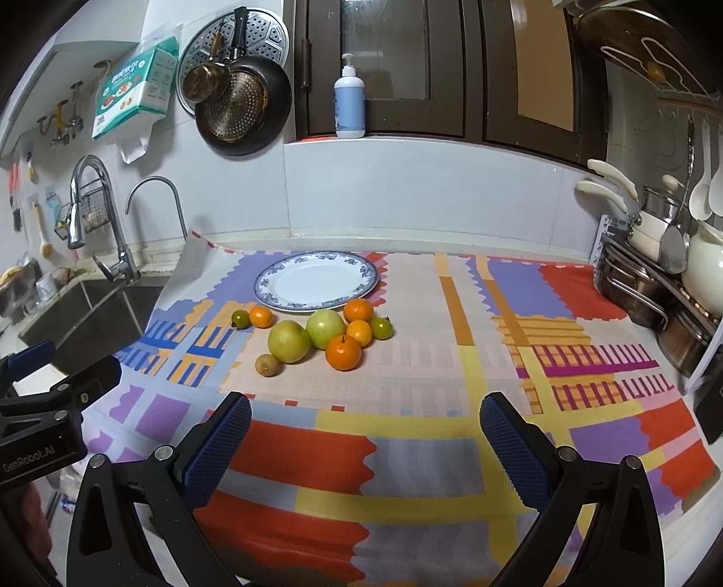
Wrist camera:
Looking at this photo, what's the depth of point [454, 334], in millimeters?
366 millimeters
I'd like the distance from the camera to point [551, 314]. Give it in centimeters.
40.1 centimeters
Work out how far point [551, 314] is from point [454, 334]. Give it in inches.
8.0 inches
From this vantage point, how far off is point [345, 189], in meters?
0.517 meters
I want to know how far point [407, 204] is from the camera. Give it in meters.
0.522 meters
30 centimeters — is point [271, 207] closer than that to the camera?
no
